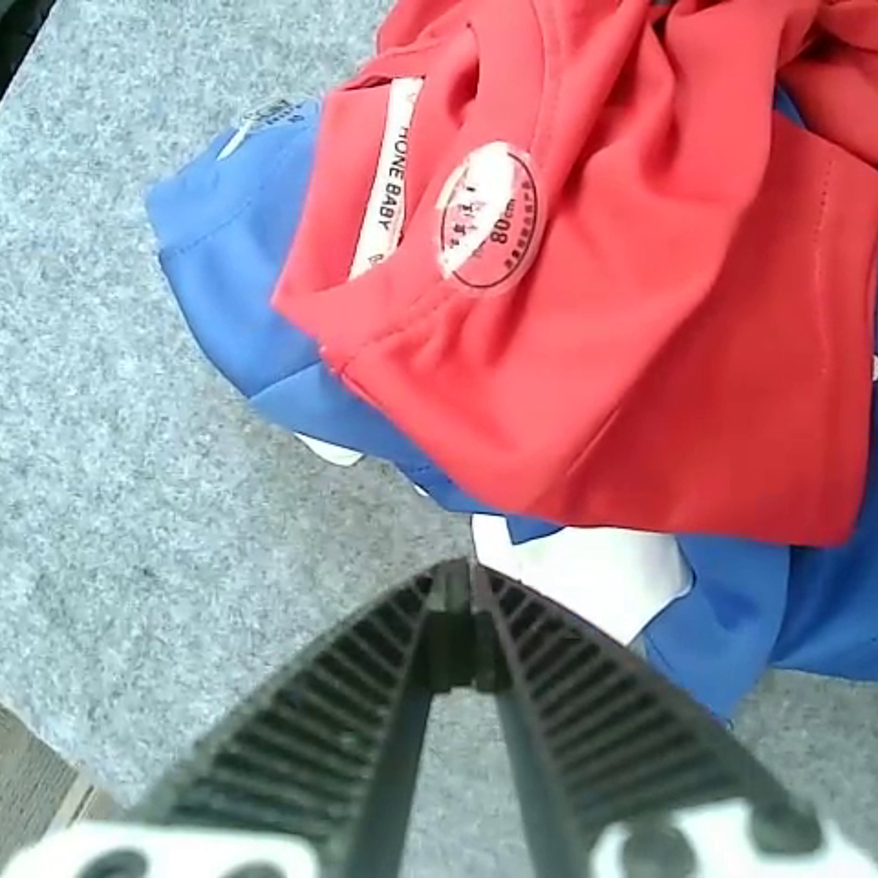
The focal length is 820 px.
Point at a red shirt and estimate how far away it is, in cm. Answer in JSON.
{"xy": [631, 275], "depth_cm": 18.8}
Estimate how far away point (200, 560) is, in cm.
31.3
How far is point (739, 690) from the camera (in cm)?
23.2
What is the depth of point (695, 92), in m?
0.206
